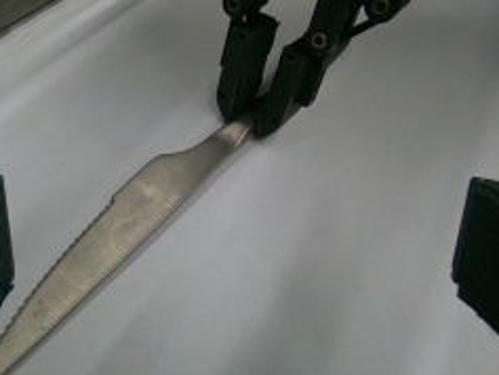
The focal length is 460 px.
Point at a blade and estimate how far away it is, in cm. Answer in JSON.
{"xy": [110, 234], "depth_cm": 15.4}
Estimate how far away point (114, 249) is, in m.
0.151
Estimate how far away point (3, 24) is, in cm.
21.1
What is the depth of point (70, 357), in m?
0.128
